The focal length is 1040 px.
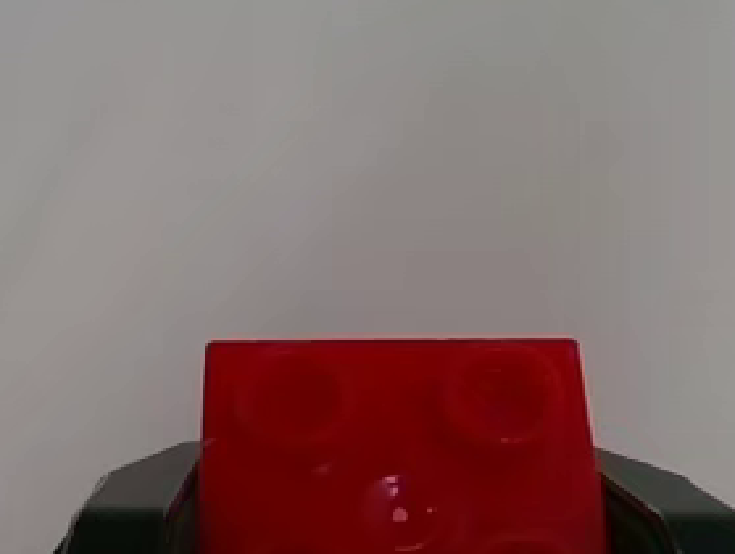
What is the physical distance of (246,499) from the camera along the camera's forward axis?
78 mm

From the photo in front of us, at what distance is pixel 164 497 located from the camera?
0.074 meters

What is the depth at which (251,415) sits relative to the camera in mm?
81

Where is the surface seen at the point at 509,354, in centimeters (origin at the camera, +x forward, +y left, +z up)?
(8.2, -1.1, -0.6)

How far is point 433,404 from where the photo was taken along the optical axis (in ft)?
0.265

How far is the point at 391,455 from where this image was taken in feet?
0.259

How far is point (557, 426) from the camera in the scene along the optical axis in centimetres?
8.0

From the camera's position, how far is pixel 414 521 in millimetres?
76

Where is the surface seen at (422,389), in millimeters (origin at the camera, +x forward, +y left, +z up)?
(82, -4, -9)

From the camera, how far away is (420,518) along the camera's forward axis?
0.076 meters

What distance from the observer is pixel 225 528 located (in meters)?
0.077

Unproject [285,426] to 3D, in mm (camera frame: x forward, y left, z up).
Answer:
(80, 6, -12)
